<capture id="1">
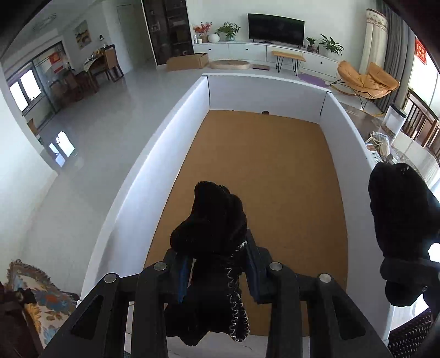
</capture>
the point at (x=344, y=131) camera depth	0.24 metres
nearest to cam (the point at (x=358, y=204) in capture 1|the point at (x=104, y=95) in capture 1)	the point at (x=358, y=204) in capture 1
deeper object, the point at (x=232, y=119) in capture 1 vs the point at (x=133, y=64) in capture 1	the point at (x=133, y=64) in capture 1
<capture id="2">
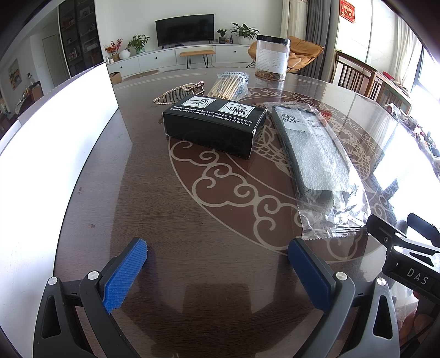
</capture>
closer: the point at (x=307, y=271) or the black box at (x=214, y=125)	the point at (x=307, y=271)
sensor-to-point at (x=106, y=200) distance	0.13 metres
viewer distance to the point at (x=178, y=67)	2.04 metres
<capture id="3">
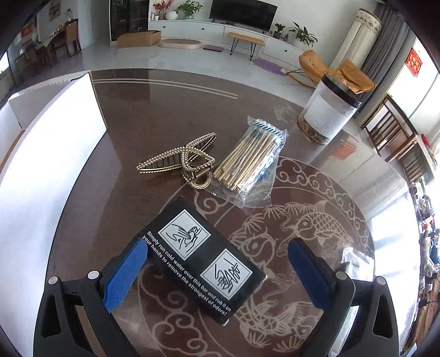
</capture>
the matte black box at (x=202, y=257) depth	0.12 metres
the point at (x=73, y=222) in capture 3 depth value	0.13 metres
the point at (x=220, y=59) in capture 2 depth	2.00 metres
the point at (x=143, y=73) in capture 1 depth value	2.50 metres
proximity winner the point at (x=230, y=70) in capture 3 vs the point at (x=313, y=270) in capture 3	the point at (x=313, y=270) in capture 3
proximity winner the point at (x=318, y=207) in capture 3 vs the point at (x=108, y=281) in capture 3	the point at (x=108, y=281) in capture 3
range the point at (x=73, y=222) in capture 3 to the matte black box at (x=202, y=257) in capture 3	0.15 metres
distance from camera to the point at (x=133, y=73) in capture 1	2.70 metres
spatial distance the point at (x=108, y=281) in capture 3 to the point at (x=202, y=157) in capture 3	0.16 metres
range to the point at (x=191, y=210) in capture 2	0.13 metres
